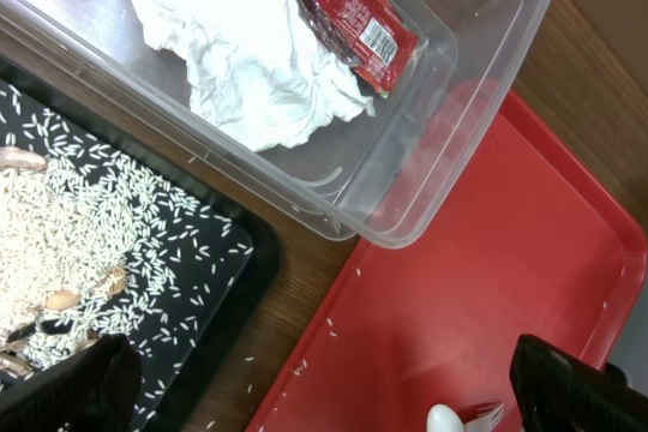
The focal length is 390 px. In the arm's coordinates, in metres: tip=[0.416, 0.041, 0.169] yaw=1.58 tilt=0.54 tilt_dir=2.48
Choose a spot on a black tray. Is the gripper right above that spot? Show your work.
Black tray: pixel (241, 280)
Where the gripper would land: (231, 256)
Offset right in the image ≈ 0.007 m
Offset up in the image ≈ -0.017 m
Image right, in the arm's axes = (cos(yaw), sin(yaw)) = (cos(1.58), sin(1.58)) = (-0.009, 1.000)
Image up, in the arm's axes = (-sin(yaw), cos(yaw)) = (-1.000, -0.009)
Move = offset right * image right + offset up * image up = 0.007 * (-0.009, 1.000) + (-0.017) * (-1.000, -0.009) = (0.017, 0.007) m
New position = tip + move = (0.416, 0.041) + (0.017, 0.007) = (0.433, 0.048) m
Distance to move = sqrt(0.017^2 + 0.007^2) = 0.018 m
Lined up (within 0.02 m)? 0.018 < 0.02, so yes
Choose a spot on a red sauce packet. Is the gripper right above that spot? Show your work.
Red sauce packet: pixel (366, 19)
Where the gripper would land: (231, 256)
Offset right in the image ≈ 0.086 m
Offset up in the image ≈ 0.160 m
Image right, in the arm's axes = (cos(yaw), sin(yaw)) = (cos(1.58), sin(1.58)) = (-0.009, 1.000)
Image up, in the arm's axes = (-sin(yaw), cos(yaw)) = (-1.000, -0.009)
Move = offset right * image right + offset up * image up = 0.086 * (-0.009, 1.000) + 0.160 * (-1.000, -0.009) = (-0.161, 0.085) m
New position = tip + move = (0.416, 0.041) + (-0.161, 0.085) = (0.255, 0.126) m
Distance to move = sqrt((-0.161)^2 + 0.085^2) = 0.182 m
Lined up (within 0.02 m)? 0.182 >= 0.02, so no
